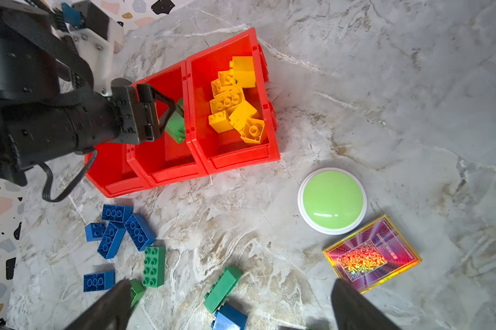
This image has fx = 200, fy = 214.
<question>Consider two claims. First: the blurred green lego located at column 177, row 123 is farther from the lens than the iridescent card located at column 372, row 254. Second: the iridescent card located at column 372, row 254 is farther from the lens than the blurred green lego located at column 177, row 123. Which one is correct, the second claim or the first claim?</question>
<answer>the first claim</answer>
<question>If you stuck a marker halfway between the iridescent card located at column 372, row 254 and the blurred green lego located at column 177, row 123, which side of the marker would the blurred green lego located at column 177, row 123 be on, right or left?</question>
<answer>left</answer>
<question>If I'm facing the camera, should I look to my right or left of the blurred green lego located at column 177, row 123 to find the iridescent card located at column 372, row 254?</question>
<answer>left</answer>
